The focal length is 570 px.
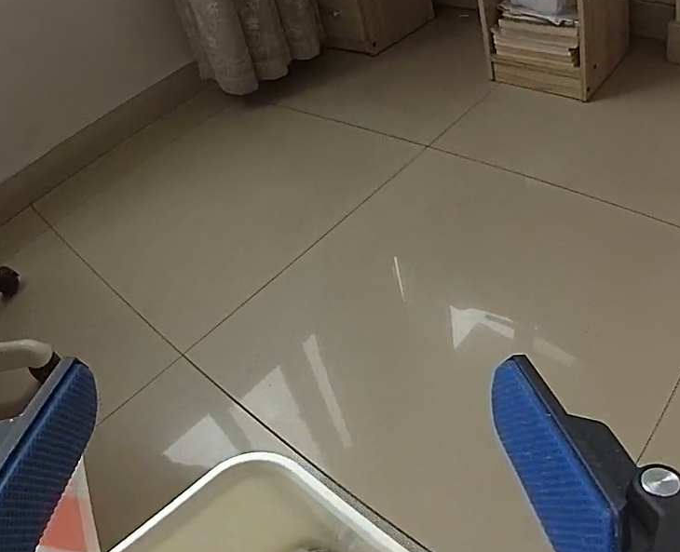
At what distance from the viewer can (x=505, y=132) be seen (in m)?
1.046

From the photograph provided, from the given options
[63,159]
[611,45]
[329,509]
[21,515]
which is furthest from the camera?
[63,159]

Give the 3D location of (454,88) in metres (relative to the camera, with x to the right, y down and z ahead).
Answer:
(0.257, -0.407, 1.205)

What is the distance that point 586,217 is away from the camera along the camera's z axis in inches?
32.85

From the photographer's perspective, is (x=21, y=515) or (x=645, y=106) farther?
(x=645, y=106)

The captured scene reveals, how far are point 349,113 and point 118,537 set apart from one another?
955mm

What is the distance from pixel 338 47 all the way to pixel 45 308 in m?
0.996

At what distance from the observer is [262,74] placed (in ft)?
4.327

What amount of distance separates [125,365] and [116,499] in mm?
230

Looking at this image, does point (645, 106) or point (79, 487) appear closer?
point (79, 487)

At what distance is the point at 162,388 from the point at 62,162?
2.637 ft

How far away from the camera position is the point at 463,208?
92.1 cm

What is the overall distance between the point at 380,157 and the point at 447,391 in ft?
1.755

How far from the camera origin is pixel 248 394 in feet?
2.454

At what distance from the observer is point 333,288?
0.859 m

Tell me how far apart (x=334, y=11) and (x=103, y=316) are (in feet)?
3.163

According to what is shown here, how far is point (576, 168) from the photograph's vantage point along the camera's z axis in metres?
0.921

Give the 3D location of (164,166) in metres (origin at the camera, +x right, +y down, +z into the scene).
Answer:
(-0.393, -0.243, 1.232)

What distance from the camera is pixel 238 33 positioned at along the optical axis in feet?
4.015

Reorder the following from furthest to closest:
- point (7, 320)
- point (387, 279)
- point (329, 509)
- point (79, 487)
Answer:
1. point (7, 320)
2. point (387, 279)
3. point (79, 487)
4. point (329, 509)

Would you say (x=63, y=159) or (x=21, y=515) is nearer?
(x=21, y=515)

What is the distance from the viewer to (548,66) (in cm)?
106.9

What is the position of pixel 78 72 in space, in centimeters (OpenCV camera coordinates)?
(-63.9, -49.2, 124.2)
